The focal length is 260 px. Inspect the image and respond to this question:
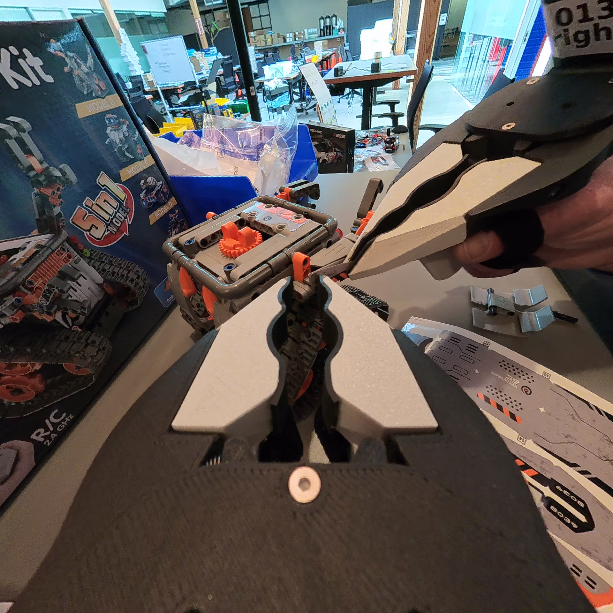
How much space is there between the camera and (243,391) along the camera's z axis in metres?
0.072

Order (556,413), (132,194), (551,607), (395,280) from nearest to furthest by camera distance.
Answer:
(551,607)
(556,413)
(132,194)
(395,280)

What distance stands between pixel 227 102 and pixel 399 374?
4.086m

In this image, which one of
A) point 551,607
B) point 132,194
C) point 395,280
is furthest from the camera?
point 395,280

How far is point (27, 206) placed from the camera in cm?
17.3

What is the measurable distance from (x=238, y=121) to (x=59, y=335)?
0.403 m

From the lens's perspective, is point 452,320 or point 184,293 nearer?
point 184,293

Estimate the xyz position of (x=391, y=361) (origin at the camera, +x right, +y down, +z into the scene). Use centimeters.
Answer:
(2.7, 1.7, 8.1)

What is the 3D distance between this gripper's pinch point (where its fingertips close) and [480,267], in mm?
125

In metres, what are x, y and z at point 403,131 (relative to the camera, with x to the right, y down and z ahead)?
(0.812, -1.473, 2.164)

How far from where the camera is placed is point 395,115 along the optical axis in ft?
8.160

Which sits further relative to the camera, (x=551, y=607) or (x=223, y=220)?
(x=223, y=220)

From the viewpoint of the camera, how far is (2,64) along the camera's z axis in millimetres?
158

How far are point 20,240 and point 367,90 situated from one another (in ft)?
8.896

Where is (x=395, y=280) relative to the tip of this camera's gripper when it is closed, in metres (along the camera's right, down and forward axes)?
(0.101, -0.015, 0.143)

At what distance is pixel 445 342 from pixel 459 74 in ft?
23.247

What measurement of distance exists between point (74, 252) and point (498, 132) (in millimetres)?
296

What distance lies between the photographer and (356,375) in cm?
7.6

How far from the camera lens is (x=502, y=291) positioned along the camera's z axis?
0.266 meters

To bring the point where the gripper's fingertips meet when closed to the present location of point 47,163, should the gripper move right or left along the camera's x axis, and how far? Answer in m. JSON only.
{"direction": "left", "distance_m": 0.183}

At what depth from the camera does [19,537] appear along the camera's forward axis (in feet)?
0.545

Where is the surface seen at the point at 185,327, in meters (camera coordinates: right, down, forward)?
(-0.131, 0.022, 0.279)

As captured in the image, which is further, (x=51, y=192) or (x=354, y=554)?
(x=51, y=192)

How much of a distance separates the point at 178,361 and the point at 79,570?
48 millimetres

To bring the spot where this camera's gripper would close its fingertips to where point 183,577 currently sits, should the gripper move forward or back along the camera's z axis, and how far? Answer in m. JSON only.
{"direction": "back", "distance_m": 0.113}

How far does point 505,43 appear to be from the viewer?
369.9cm

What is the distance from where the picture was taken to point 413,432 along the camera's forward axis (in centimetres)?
6.3
